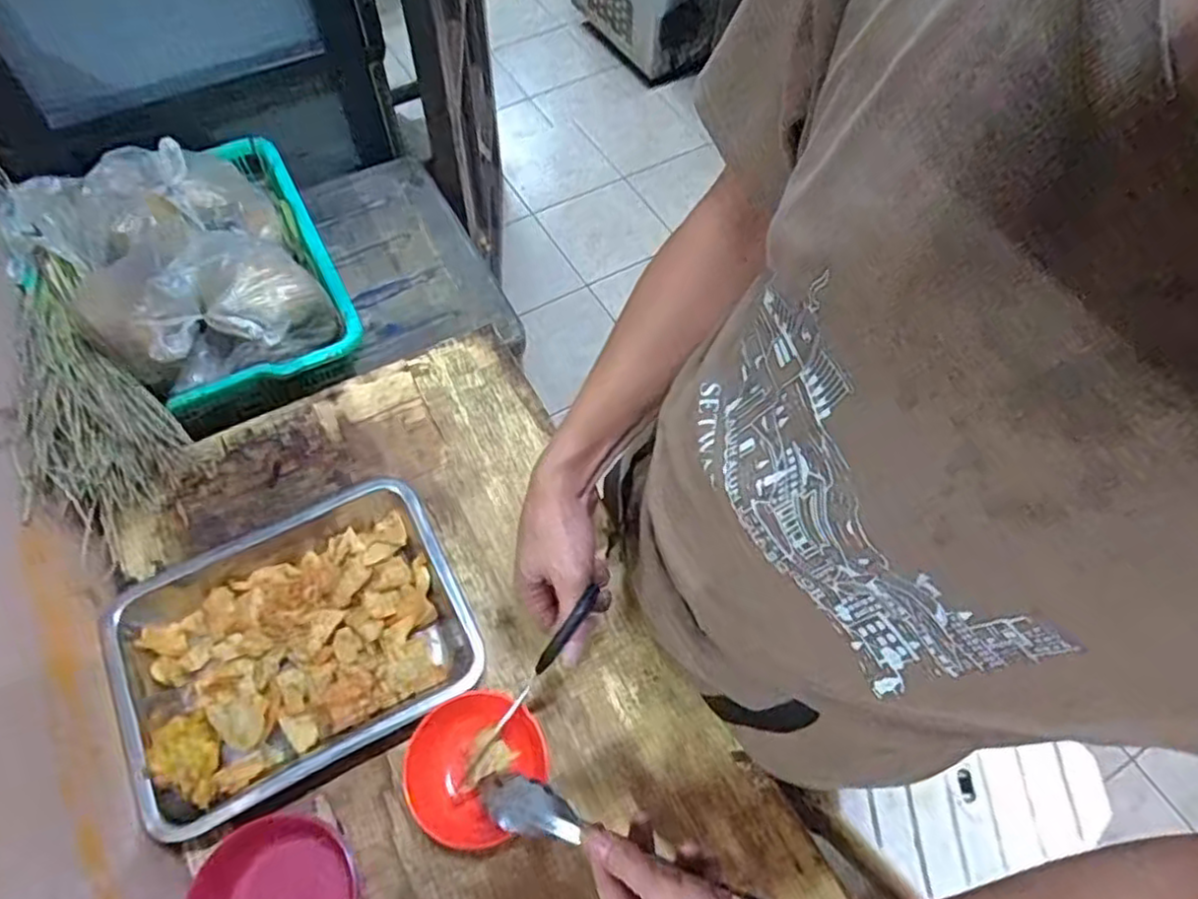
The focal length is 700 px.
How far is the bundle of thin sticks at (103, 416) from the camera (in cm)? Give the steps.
Edge pixels: (39, 254), (139, 577)
Physical size ≈ 33.5 cm
Size in pixels = √((139 − 39)² + (577 − 254)²) = 338 px
Distance = focal length × physical size ÷ size in pixels = 700 × 33.5 ÷ 338 = 69.4 cm
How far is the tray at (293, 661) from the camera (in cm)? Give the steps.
Edge pixels: (119, 736), (458, 579)
Physical size ≈ 32.6 cm
Size in pixels = √((458 − 119)² + (736 − 579)²) = 374 px
Distance = focal length × physical size ÷ size in pixels = 700 × 32.6 ÷ 374 = 61.0 cm
